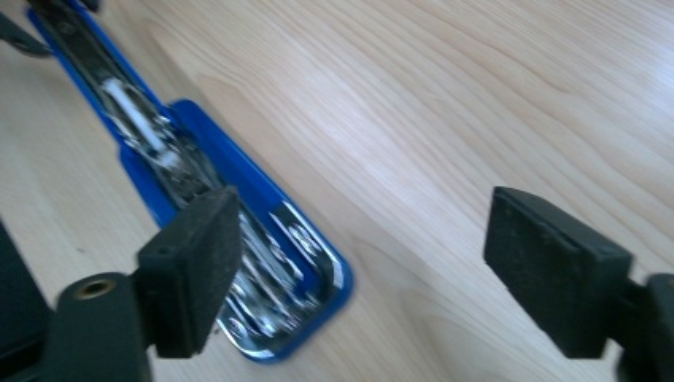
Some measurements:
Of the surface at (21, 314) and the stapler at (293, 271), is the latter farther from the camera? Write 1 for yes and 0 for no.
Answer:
0
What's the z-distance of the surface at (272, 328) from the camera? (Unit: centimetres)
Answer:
Roughly 14.3 centimetres.
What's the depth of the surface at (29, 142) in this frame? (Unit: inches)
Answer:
Roughly 7.6 inches from the viewpoint.
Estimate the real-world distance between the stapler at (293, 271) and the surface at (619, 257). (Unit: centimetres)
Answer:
About 11.3 centimetres, straight-line.
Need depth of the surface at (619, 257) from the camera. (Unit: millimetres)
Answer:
I'd say 63 millimetres.
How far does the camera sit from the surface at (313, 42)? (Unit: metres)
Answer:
I'd say 0.198 metres.
